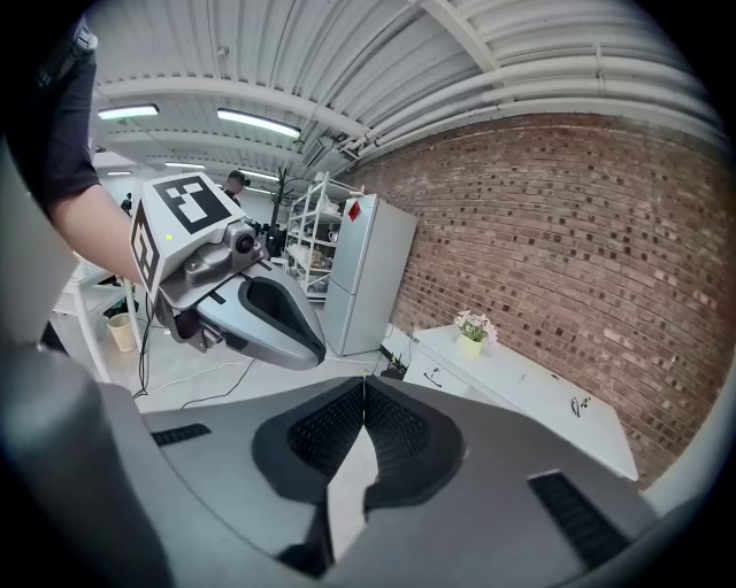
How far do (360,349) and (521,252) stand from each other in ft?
5.518

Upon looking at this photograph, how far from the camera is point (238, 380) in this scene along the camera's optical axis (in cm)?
105.2

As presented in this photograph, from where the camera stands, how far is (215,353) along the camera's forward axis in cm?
120.3

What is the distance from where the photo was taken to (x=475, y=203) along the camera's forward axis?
1205 mm

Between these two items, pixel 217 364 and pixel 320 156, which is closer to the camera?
pixel 217 364

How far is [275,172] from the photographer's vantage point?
14.543 ft

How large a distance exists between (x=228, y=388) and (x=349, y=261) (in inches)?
55.66

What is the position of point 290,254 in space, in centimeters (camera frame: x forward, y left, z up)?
(364.4, 170.6, 83.8)

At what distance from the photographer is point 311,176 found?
4522 millimetres

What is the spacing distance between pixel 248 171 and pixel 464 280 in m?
5.805

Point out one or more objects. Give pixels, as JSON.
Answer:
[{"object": "brick wall", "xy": [575, 229]}]

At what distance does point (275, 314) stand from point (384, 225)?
1.430 metres

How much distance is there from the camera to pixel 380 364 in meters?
1.737

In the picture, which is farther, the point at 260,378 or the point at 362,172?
the point at 362,172

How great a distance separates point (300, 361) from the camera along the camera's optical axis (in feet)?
0.403

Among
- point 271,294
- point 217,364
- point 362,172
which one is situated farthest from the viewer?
point 362,172

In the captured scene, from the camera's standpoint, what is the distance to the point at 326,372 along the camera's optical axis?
1431 mm

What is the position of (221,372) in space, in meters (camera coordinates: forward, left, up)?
(1.048, 1.135, -0.631)
